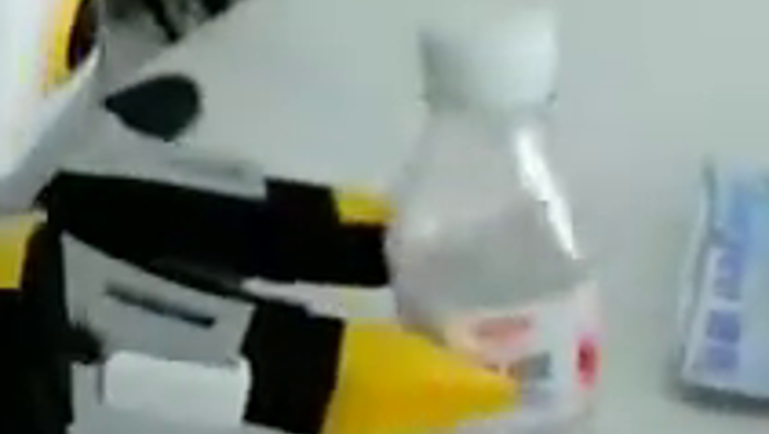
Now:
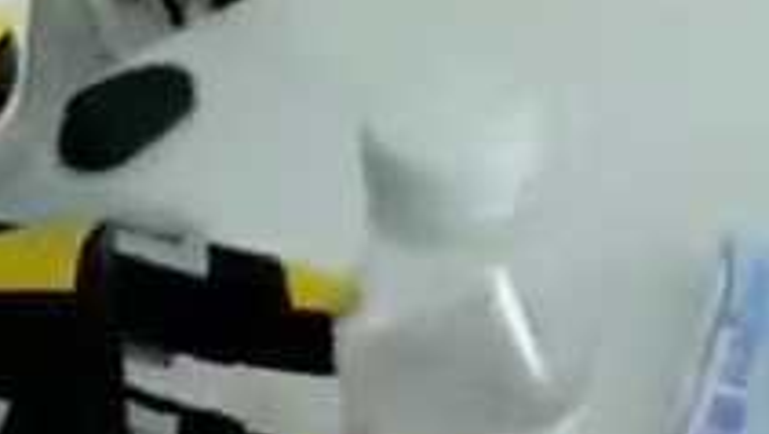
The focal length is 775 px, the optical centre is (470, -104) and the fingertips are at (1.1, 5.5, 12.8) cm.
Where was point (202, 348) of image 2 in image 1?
[262, 270]
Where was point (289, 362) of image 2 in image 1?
[340, 278]
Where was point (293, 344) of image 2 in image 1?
[342, 263]
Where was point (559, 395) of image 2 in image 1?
[581, 264]
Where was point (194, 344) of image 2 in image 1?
[255, 267]
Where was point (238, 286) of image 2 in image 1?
[290, 215]
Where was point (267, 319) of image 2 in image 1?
[319, 239]
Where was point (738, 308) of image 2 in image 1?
[723, 228]
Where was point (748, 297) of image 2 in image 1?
[732, 217]
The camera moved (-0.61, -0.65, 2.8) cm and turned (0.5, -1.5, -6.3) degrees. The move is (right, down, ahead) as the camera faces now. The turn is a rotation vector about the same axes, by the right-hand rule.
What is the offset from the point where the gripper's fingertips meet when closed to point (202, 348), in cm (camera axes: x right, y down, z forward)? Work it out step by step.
Same point in image 1: (262, 270)
Lens distortion: too large to triangulate
Depth ≈ 16.5 cm
Right of the camera ≈ -6.9 cm
Down from the camera ≈ 11.6 cm
From the fingertips = (right, down, depth) − fingertips = (-6.9, 11.6, 16.5) − (1.1, 5.5, 12.8) = (-8.0, 6.1, 3.7) cm
Between the fingers? no
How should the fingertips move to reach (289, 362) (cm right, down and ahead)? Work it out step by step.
Same point in image 1: (340, 278)
Lens distortion: too large to triangulate
Depth ≈ 17.1 cm
Right of the camera ≈ -4.7 cm
Down from the camera ≈ 12.1 cm
From the fingertips = (right, down, depth) − fingertips = (-4.7, 12.1, 17.1) − (1.1, 5.5, 12.8) = (-5.8, 6.6, 4.3) cm
Between the fingers? no
